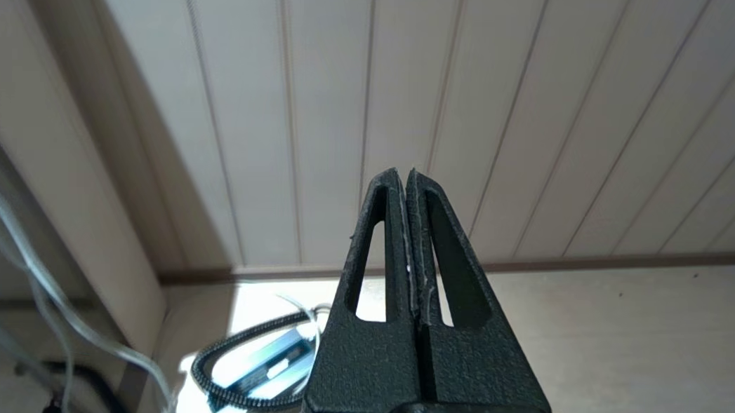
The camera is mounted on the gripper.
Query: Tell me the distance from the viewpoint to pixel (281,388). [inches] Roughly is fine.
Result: 30 in
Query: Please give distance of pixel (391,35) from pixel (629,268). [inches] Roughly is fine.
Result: 27 in
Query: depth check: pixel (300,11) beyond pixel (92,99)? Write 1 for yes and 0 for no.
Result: 0
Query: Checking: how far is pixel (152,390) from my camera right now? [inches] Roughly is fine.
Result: 31 in
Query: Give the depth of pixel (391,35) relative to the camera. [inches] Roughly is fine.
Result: 23 in
